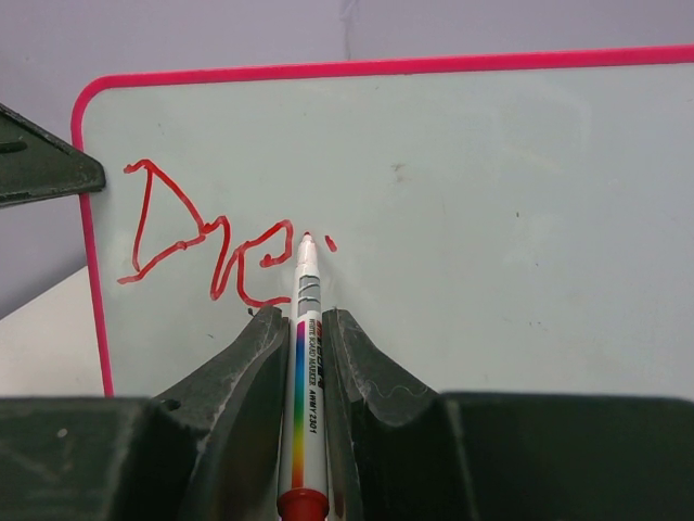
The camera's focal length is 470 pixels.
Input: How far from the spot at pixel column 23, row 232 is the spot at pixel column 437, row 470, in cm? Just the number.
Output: 57.6
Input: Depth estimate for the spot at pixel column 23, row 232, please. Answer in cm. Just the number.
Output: 48.3
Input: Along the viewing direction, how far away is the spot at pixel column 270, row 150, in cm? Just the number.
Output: 21.0
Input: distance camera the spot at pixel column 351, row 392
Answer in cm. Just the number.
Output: 8.0
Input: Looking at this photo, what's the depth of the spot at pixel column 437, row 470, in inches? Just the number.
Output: 1.3
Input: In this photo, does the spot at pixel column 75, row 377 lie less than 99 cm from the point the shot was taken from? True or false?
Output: true
